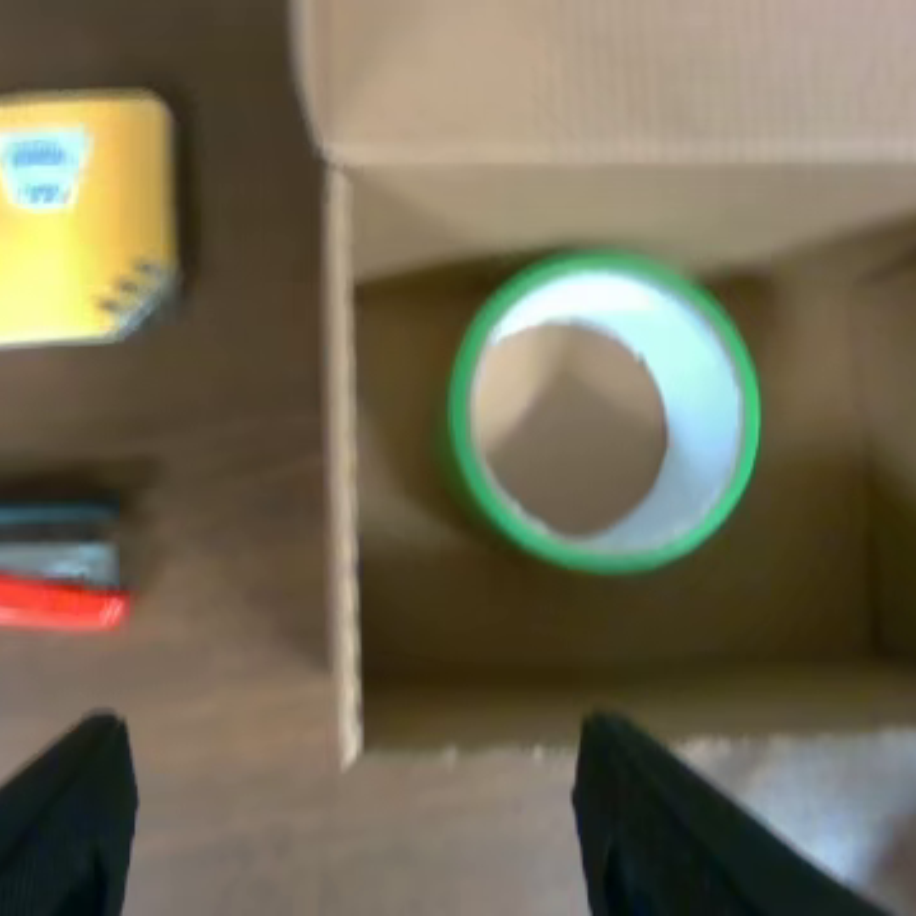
[INFO] the tape roll located at (x=609, y=293) sideways distance from gripper: right: 76 mm
[INFO] the yellow spiral notebook located at (x=44, y=166) L-R distance from jaws: left: 104 mm
[INFO] fingers to the tape roll located at (x=609, y=293) forward along the tool axis: 182 mm
[INFO] forward gap from the fingertips along the tool axis to the yellow spiral notebook located at (x=44, y=166): 211 mm
